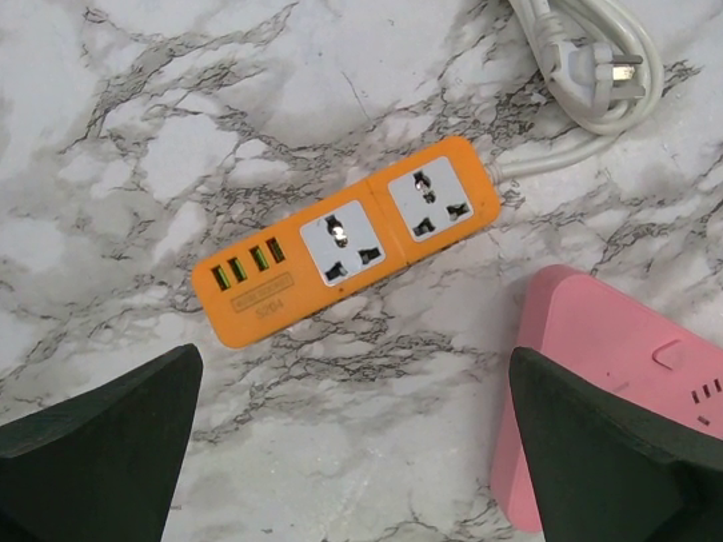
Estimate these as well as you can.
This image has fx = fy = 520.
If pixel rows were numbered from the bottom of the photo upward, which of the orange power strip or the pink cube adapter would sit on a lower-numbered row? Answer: the pink cube adapter
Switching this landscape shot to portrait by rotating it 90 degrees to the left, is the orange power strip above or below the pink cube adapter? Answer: below
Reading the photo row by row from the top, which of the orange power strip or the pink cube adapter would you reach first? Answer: the orange power strip
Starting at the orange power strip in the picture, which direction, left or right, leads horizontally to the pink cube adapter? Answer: right
